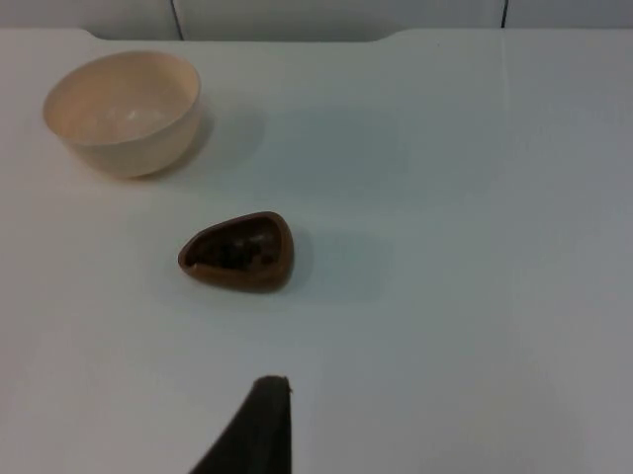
**Find the true width of the bowl at (126, 111). Round it. Tell me briefly.**
Approximately 14 cm.

